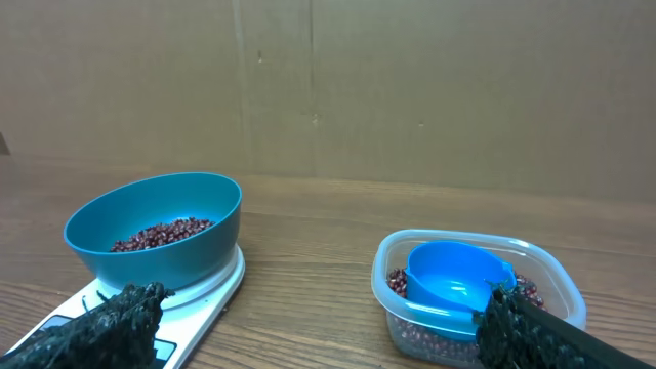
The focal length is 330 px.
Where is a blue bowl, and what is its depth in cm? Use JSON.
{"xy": [162, 199], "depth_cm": 41.5}
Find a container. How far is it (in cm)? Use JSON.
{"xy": [432, 334], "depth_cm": 25.5}
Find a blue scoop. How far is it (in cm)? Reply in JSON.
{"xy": [454, 270], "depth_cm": 32.2}
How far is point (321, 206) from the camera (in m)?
0.552
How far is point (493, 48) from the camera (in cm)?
51.0
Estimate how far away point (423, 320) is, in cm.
24.5
